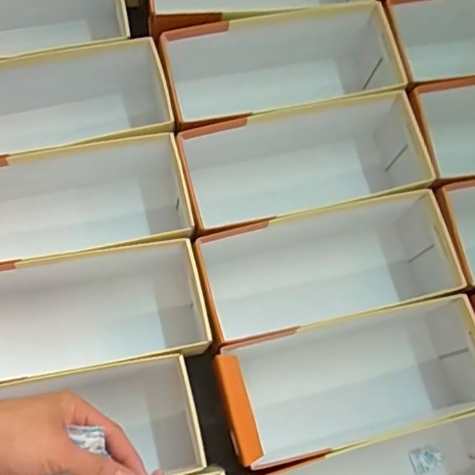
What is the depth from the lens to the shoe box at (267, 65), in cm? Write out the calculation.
Edge pixels: (167, 81), (393, 39)
Actual span across the view ≈ 29.2 cm
Span in the image = √((393 − 167)² + (81 − 39)²) = 230 px
Focal length ≈ 540 px
Distance = focal length × actual span ÷ span in the image = 540 × 29.2 ÷ 230 = 68.6 cm
